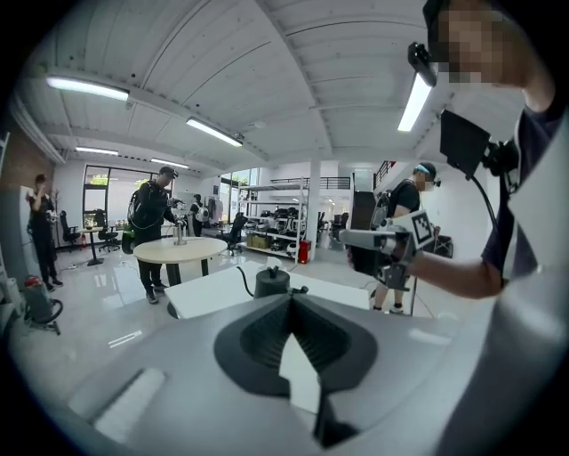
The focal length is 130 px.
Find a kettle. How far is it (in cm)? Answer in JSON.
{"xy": [270, 281], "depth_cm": 35.2}
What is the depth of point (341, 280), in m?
2.29
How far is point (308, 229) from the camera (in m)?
3.33
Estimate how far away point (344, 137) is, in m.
2.41
